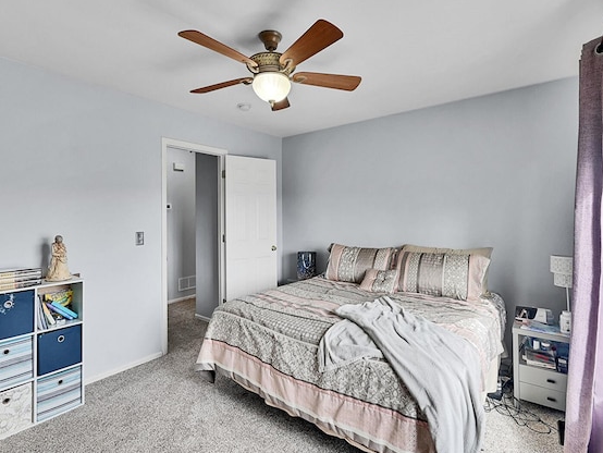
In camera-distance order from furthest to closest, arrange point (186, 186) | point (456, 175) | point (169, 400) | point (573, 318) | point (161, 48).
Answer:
point (186, 186), point (456, 175), point (169, 400), point (161, 48), point (573, 318)

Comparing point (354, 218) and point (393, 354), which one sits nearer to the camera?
point (393, 354)

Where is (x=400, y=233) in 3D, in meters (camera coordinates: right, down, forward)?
(1.10, 0.07, 3.67)

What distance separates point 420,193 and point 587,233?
204cm

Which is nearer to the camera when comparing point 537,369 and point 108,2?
point 108,2

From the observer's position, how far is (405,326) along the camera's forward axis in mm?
2057

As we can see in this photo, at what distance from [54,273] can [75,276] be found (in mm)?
181

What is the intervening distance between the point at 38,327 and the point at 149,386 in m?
0.96

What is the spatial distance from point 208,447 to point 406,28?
2.80 meters

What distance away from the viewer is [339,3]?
5.62 ft

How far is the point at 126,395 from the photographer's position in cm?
265

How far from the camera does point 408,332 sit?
6.45 ft

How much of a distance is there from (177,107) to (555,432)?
4064mm

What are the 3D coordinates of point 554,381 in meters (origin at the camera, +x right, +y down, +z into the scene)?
(1.77, 1.08, 2.33)

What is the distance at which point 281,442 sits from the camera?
2.08m

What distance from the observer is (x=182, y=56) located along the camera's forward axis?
228cm

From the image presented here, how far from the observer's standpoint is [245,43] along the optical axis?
2107mm

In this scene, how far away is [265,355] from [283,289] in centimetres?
92

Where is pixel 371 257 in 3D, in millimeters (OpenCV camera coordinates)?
(729, 316, 3428)

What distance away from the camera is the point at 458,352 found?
70.3 inches

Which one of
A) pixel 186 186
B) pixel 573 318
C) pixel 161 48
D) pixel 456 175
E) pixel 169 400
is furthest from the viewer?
pixel 186 186

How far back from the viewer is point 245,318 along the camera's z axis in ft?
8.21

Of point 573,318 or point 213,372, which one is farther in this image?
point 213,372
